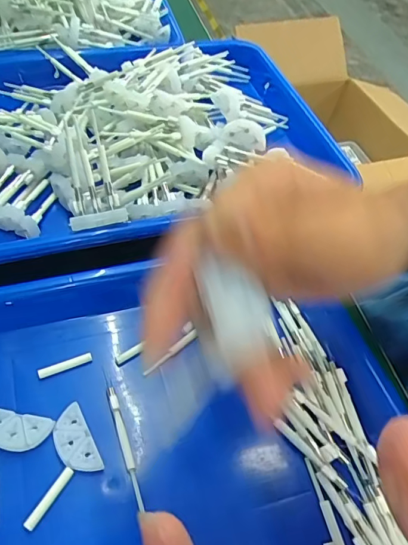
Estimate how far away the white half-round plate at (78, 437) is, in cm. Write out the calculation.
Edge pixels: (70, 403), (99, 471)
Actual span ~ 4.1 cm
Span in pixels = sqrt((99 - 70)**2 + (471 - 403)**2) = 74 px
Focal length ~ 450 px
Depth = focal length * actual span / span in pixels = 450 * 4.1 / 74 = 24.9 cm
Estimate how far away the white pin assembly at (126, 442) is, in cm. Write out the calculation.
Edge pixels: (109, 386), (143, 512)
Actual span ~ 7.2 cm
Span in pixels = sqrt((143 - 109)**2 + (512 - 386)**2) = 131 px
Depth = focal length * actual span / span in pixels = 450 * 7.2 / 131 = 24.7 cm
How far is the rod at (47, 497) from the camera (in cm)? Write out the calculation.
Edge pixels: (71, 469), (26, 530)
Actual span ~ 3.9 cm
Span in pixels = sqrt((71 - 26)**2 + (530 - 469)**2) = 76 px
Depth = focal length * actual span / span in pixels = 450 * 3.9 / 76 = 23.1 cm
